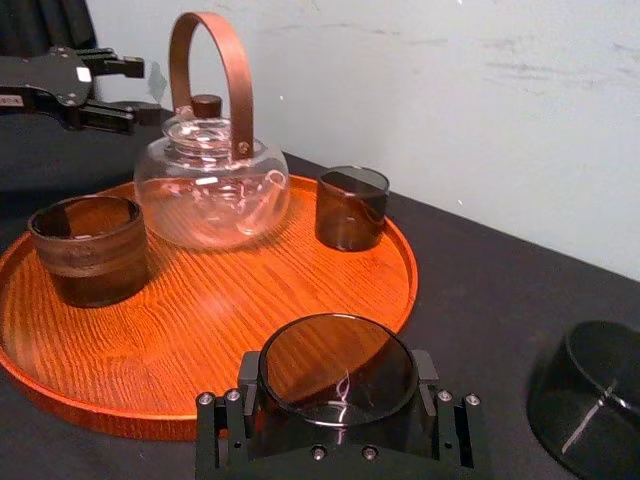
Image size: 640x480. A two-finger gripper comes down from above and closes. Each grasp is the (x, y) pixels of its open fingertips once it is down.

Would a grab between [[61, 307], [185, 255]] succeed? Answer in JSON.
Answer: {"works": false, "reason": "slips"}

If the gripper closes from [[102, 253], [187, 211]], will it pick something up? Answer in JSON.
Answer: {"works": false, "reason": "blocked"}

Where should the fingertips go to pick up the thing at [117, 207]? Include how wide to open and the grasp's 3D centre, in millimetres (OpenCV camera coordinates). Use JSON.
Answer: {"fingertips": [[25, 265], [159, 237]], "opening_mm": 90, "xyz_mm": [-169, 3, 293]}

